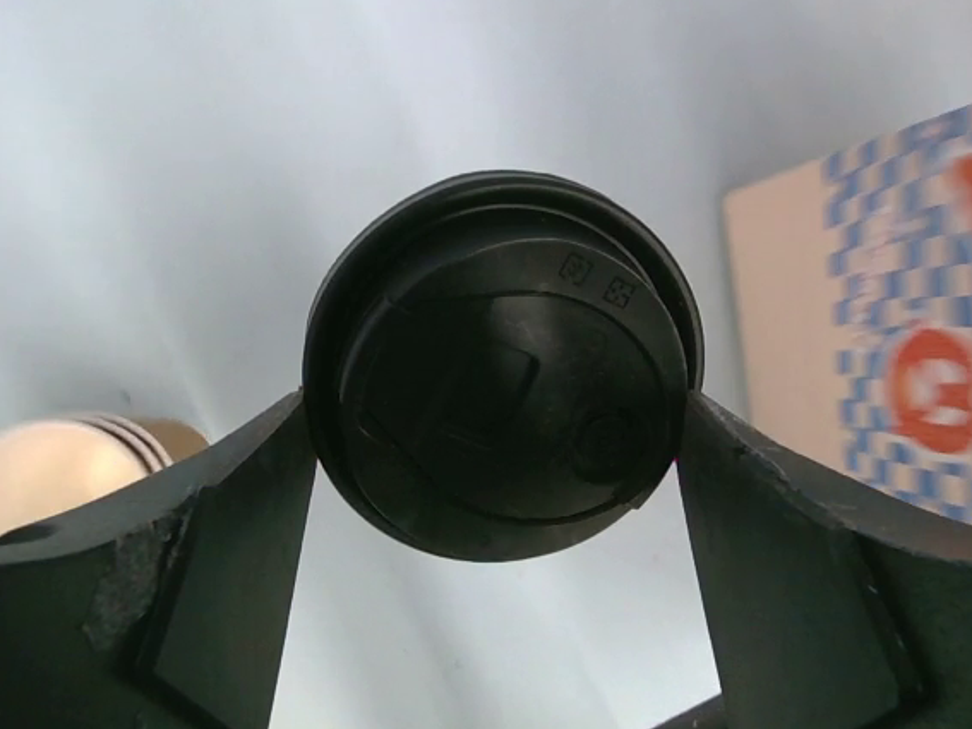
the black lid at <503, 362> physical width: 8.6 centimetres
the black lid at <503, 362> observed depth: 12.8 centimetres
